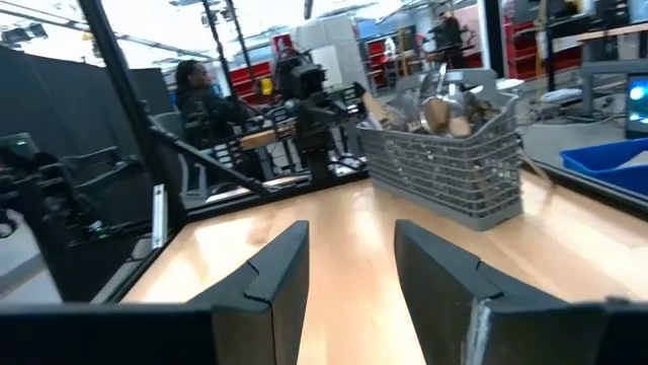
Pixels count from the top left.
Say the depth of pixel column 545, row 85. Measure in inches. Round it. 143
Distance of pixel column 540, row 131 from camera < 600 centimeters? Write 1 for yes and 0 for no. 1
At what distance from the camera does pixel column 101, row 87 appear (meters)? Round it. 3.18
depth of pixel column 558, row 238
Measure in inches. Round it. 15
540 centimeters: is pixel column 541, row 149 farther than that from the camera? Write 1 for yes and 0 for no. 0
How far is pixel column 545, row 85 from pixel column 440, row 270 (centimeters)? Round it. 447
